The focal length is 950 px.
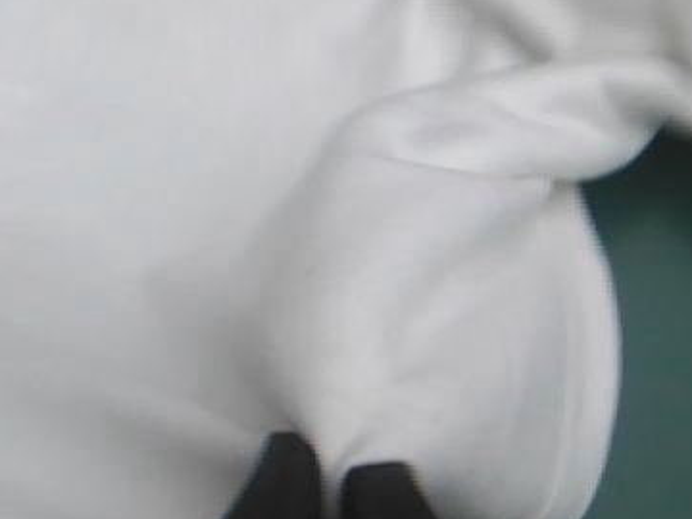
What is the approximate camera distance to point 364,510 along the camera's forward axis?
0.319 ft

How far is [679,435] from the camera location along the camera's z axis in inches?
12.65

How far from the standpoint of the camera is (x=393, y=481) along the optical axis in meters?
0.103

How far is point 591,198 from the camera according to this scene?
0.345m

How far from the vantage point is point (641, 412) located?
32.3 cm

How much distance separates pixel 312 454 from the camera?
0.110 metres

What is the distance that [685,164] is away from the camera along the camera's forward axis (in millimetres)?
351
